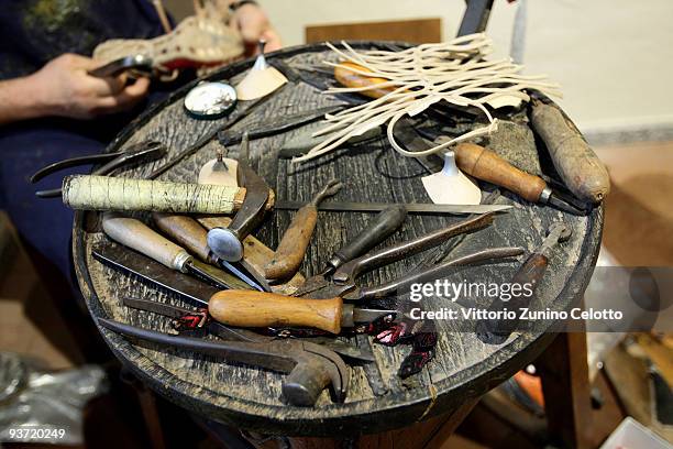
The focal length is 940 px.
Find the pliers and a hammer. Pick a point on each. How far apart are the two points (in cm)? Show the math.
Pliers: at (102, 159), depth ≈ 93.9 cm
Hammer: at (265, 356), depth ≈ 73.1 cm
Gap across the image ≈ 24.5 cm
Depth gap = 93.9 − 73.1 = 20.8 cm
Straight-line distance = √(gap across the image² + depth gap²) = √(24.5² + 20.8²) = 32.1 cm
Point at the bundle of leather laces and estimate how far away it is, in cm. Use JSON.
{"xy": [428, 88], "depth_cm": 93.3}
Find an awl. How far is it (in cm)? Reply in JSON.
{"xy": [164, 250], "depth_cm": 81.2}
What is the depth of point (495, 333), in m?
0.756
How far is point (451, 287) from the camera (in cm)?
79.2
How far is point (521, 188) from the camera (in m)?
0.845
